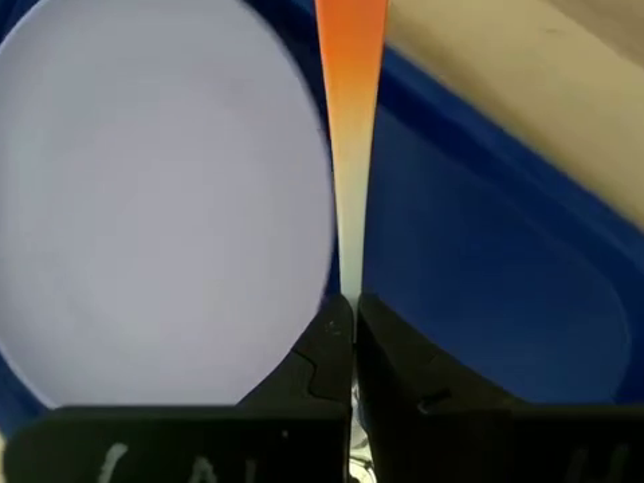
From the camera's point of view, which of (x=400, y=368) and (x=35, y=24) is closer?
(x=400, y=368)

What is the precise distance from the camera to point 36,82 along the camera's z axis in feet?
0.864

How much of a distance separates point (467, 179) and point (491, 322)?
0.068 meters

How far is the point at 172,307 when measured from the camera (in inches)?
10.16

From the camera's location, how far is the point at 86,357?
26.8 cm

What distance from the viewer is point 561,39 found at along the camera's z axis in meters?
0.187

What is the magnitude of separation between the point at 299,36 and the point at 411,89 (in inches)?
2.75

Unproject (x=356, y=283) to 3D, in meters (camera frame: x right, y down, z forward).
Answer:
(0.008, 0.010, 0.107)

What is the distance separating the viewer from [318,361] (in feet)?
0.232

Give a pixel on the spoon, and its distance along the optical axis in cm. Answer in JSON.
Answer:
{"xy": [349, 121], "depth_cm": 10.3}

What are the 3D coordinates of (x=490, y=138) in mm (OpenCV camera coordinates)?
(70, -43, 183)

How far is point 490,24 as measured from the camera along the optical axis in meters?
0.196

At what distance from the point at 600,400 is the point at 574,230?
0.077 meters

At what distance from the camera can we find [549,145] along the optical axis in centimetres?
19.1

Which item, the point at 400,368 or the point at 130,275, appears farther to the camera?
the point at 130,275

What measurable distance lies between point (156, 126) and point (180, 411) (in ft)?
0.825

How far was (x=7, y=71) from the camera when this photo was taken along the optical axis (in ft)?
0.848

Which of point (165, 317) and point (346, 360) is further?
point (165, 317)
